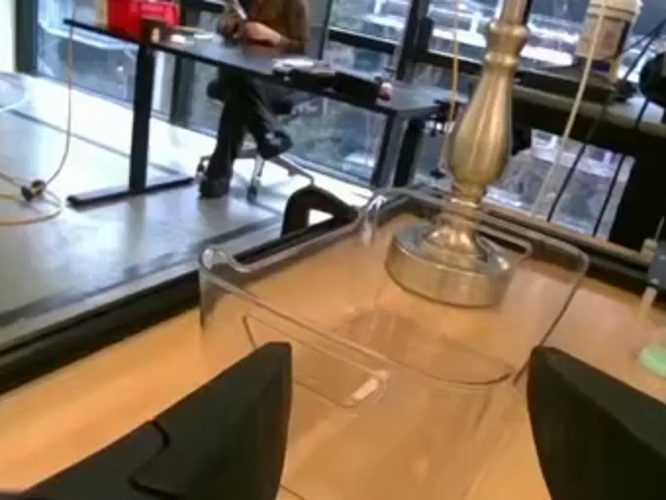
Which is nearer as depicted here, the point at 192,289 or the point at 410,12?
the point at 192,289

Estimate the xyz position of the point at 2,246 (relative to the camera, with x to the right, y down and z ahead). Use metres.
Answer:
(-1.214, -0.014, 2.355)

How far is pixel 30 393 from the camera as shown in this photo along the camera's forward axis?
0.367 metres

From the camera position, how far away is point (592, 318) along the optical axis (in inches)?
24.30

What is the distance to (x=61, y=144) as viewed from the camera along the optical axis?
3.558m

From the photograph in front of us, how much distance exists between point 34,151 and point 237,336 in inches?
136.20

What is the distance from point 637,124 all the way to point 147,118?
2452mm

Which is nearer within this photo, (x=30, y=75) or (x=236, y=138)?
(x=236, y=138)

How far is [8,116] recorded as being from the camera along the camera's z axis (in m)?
3.876

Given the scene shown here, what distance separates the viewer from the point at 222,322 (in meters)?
0.312

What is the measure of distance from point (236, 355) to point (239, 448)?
24.3cm

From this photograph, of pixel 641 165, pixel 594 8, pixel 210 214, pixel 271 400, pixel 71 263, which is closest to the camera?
pixel 271 400

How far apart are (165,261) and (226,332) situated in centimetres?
226.7

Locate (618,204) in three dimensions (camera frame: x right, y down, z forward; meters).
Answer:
(0.511, -0.081, 1.122)

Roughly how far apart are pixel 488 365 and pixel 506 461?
115 mm

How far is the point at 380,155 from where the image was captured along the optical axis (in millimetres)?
3432

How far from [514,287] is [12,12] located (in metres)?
4.726

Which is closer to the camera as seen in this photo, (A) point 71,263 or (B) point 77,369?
(B) point 77,369

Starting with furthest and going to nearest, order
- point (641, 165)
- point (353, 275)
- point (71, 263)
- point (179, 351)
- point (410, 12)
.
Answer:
point (410, 12) > point (71, 263) > point (641, 165) > point (353, 275) > point (179, 351)

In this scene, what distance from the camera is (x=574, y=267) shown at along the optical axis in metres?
0.736

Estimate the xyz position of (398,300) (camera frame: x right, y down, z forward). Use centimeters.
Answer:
(6.0, 4.6, 57.2)

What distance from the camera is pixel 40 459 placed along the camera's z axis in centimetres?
32.1

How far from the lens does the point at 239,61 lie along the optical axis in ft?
7.563
